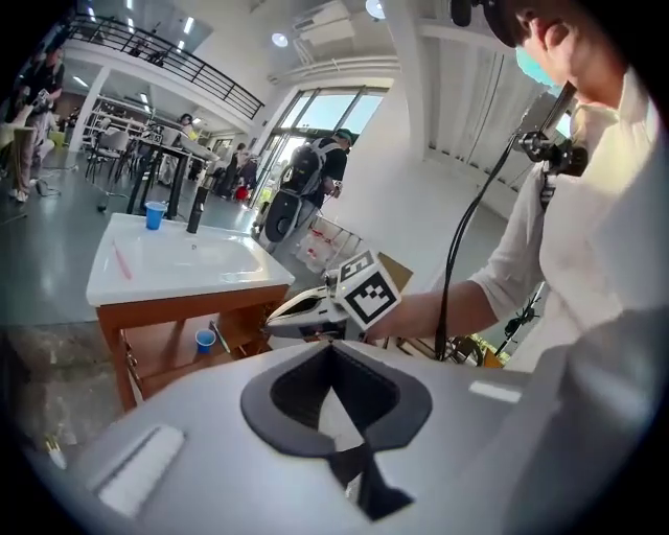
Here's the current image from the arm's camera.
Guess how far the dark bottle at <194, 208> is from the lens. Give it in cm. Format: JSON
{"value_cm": 42.2}
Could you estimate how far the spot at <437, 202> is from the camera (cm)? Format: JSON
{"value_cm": 200.9}
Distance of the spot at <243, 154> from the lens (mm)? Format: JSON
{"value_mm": 3552}
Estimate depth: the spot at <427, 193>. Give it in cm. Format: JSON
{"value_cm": 206.5}
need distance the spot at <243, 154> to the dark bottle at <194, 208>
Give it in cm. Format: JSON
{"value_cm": 477.3}
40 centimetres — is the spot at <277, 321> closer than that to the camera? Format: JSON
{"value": true}
